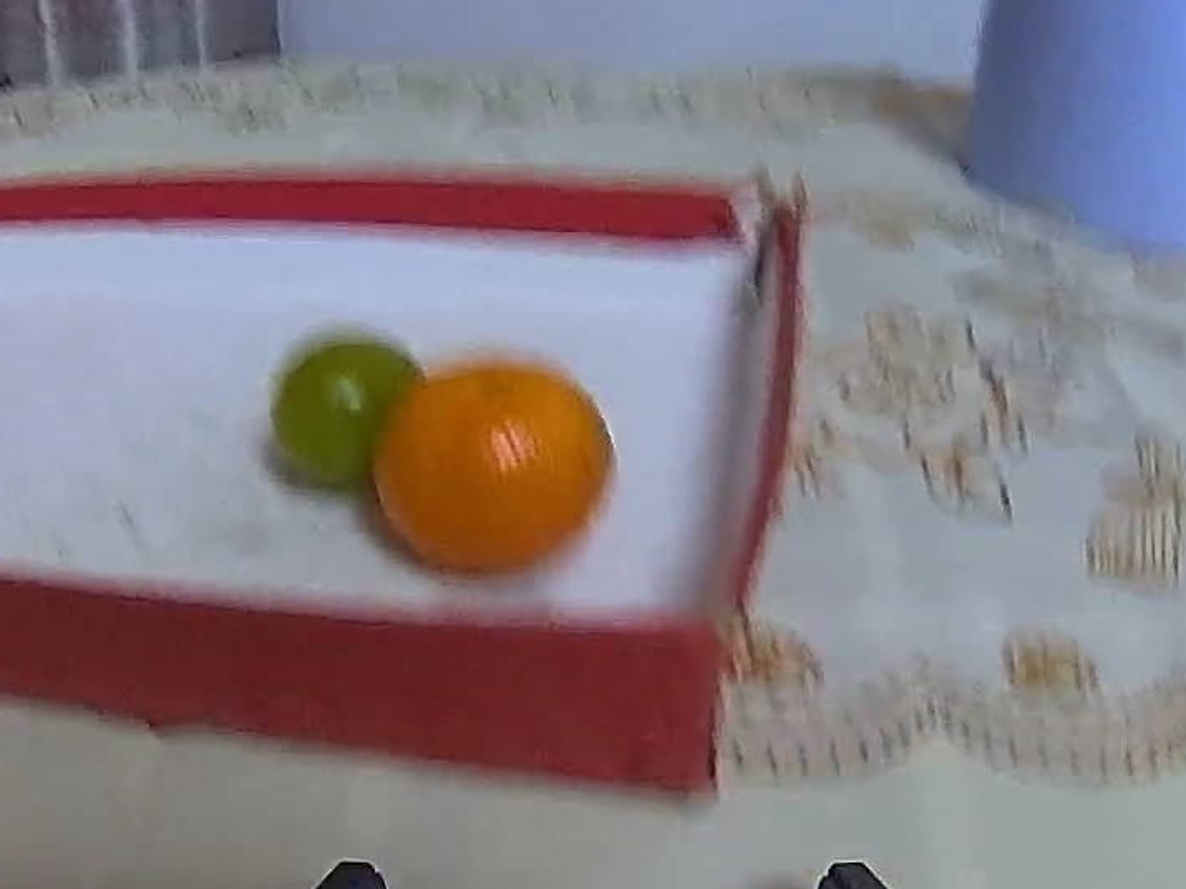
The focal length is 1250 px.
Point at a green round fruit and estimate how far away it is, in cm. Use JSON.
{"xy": [332, 398], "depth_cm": 23.8}
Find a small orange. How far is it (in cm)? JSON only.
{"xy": [498, 458], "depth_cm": 21.5}
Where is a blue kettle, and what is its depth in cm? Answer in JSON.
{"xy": [1161, 92], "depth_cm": 39.0}
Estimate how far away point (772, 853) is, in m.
0.182
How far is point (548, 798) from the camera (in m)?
0.190
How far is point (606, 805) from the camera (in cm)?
18.9
